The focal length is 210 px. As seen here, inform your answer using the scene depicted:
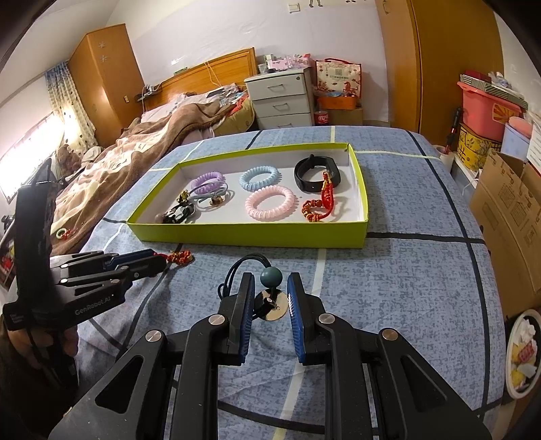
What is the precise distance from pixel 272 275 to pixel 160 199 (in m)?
0.248

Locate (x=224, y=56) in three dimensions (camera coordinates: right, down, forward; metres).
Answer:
(-0.388, -1.464, 1.309)

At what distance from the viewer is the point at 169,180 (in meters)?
0.306

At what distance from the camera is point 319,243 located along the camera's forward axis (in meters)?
0.174

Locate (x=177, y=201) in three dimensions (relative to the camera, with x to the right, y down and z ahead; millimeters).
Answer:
(-131, -37, 277)

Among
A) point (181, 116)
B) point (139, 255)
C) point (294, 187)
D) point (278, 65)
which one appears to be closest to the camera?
point (139, 255)

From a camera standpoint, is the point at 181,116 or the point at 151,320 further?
the point at 181,116

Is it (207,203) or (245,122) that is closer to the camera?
(207,203)

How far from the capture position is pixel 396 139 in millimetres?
292

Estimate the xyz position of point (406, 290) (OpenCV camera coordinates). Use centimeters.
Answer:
(10.7, 4.9, 13.1)

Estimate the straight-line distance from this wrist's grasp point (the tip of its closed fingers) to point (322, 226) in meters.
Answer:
0.062

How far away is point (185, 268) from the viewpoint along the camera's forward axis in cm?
19.6

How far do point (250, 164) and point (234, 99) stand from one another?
1.376 metres

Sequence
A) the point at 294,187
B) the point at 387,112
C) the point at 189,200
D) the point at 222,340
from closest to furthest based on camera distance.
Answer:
1. the point at 222,340
2. the point at 294,187
3. the point at 189,200
4. the point at 387,112

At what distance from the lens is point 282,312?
0.371 feet

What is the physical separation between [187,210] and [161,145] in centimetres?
74.8

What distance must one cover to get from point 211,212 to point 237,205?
3.4 cm

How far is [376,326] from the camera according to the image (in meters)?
0.121

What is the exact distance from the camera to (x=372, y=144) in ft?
0.954

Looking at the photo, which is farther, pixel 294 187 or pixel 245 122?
pixel 245 122

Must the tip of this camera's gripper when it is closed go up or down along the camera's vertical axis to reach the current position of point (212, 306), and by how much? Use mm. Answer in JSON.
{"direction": "down", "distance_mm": 30}

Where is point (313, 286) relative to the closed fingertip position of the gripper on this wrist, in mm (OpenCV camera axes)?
(34, 10, 28)

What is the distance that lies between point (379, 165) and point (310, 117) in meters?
1.185

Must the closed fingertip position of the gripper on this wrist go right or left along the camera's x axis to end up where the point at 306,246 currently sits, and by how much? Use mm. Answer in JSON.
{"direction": "right", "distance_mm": 32}

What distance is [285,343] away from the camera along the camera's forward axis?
0.130m

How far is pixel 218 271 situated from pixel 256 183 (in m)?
0.122

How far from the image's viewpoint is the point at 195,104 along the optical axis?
110.1 centimetres
